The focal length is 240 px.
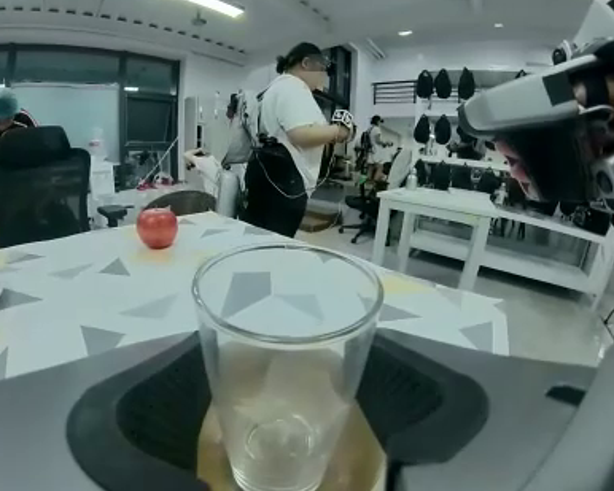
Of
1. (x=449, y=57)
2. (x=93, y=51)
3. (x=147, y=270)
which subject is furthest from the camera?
(x=449, y=57)

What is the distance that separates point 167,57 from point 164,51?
0.263m

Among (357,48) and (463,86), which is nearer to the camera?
(463,86)

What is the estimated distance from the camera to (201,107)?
298.3 cm

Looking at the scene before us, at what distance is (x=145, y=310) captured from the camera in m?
0.244

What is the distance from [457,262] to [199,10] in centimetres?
420.2

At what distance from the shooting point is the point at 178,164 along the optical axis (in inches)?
141.66

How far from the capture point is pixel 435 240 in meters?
2.383

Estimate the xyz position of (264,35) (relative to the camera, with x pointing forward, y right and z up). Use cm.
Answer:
(298.4, -61.3, 338.6)

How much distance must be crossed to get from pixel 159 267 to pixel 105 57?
4298mm

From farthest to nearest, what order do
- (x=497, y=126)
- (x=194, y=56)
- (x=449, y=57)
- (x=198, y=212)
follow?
(x=449, y=57) > (x=194, y=56) > (x=198, y=212) > (x=497, y=126)

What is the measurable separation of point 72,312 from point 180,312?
5.38 inches

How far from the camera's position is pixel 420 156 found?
210.6cm

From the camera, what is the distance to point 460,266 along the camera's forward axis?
90.01 inches

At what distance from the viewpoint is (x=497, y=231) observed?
279.7 cm

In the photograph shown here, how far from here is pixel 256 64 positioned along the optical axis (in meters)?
3.664

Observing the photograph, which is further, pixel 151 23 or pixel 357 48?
pixel 357 48

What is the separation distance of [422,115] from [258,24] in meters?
2.770

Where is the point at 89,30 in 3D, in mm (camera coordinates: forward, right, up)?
(1634, -2814, 2771)

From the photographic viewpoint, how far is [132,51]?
2.419 m

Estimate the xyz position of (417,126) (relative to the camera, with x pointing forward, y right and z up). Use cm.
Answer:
(200.3, 106.1, 108.9)

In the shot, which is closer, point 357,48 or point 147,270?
point 147,270

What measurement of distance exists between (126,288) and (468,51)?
8676 millimetres
